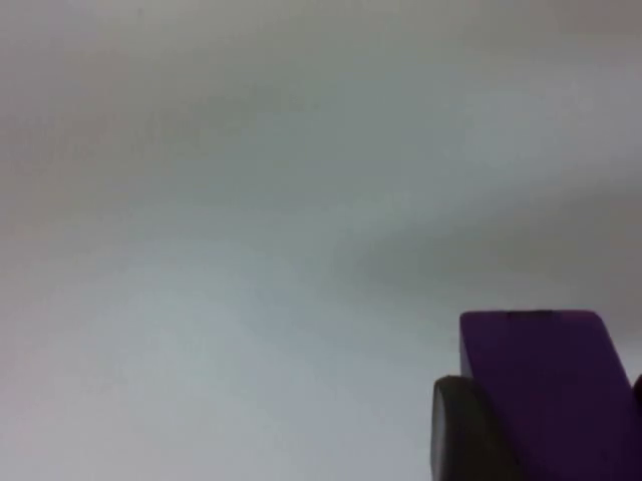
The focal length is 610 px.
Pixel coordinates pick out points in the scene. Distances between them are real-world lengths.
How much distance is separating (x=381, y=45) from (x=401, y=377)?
12.4 centimetres

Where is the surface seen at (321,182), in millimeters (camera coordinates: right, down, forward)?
(1, -28, 228)

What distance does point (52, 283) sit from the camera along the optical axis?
0.239 m

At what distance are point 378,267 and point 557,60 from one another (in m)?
0.096

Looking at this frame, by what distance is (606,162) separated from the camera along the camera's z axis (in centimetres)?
22.1

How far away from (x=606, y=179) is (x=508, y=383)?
0.123 meters

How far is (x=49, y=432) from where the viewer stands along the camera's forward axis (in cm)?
24.7

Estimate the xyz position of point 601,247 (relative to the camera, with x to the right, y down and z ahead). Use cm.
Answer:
(10.3, -0.4, 22.6)

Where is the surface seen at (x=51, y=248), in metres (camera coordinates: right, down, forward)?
(-0.103, -0.004, 0.238)

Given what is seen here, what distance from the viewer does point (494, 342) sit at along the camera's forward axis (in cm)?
13.9

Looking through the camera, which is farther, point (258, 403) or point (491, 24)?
point (258, 403)

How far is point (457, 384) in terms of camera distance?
112mm

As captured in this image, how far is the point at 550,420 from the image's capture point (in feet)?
0.412

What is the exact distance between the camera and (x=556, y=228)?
0.740ft

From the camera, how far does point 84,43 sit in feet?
0.744

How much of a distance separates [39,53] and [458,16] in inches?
6.04

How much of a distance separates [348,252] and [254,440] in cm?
8.4

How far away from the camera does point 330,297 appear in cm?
23.4
